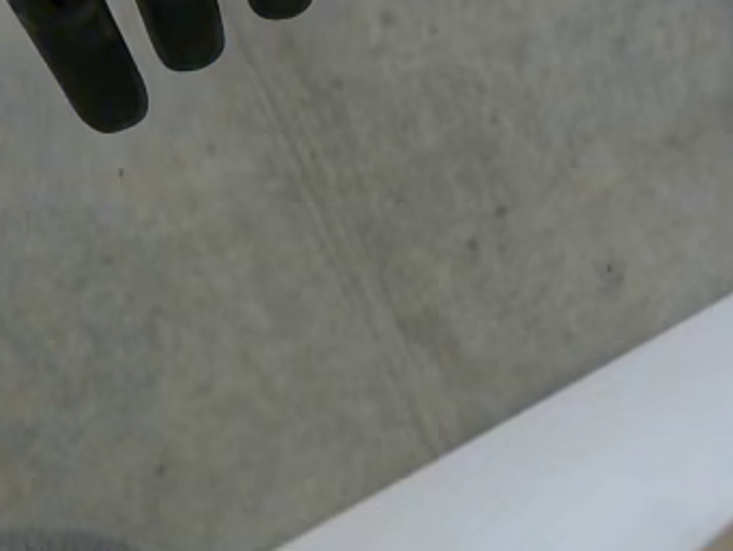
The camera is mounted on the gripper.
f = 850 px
What is the distance between the camera and the point at (506,147) (centimetres)? Round it. 73 cm or so.
Please report the distance between the lens and the point at (486,192). Report lengths in centimetres. Round it. The depth is 73 cm.
depth from camera for the point at (72,186)
Report lengths in centimetres. Round it. I'd say 65 cm.
Tell me the distance from the viewpoint to the point at (278,52). Report lengths in centimetres. Round it. Roughly 69 cm from the viewpoint.
